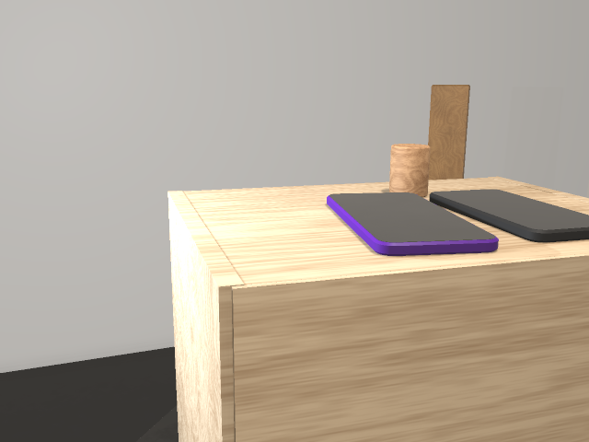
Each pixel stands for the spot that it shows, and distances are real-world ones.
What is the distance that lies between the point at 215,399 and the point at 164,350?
2.868 metres

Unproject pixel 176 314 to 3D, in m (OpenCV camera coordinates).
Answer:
(-0.108, 0.085, 0.536)

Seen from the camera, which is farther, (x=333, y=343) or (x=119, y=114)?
(x=119, y=114)

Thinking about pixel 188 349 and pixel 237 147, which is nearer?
pixel 188 349

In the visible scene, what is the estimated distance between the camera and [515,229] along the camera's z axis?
38.9cm

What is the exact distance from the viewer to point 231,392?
30.2 centimetres

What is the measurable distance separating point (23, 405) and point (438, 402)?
8.564 ft

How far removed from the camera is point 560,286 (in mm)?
346

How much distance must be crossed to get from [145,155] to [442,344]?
2661 millimetres

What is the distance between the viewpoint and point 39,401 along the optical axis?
8.383 feet

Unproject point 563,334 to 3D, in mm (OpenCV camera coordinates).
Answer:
(163, 69, 355)

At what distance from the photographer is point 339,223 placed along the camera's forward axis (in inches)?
16.67

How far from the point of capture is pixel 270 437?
0.311 m

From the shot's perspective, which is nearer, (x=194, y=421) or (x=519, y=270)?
(x=519, y=270)

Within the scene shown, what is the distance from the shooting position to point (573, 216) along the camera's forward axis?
0.411m

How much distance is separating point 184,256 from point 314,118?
274.7 cm

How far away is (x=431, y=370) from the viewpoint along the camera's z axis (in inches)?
13.06

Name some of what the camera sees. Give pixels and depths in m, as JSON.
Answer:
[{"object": "cylinder", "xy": [409, 168], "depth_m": 0.512}]
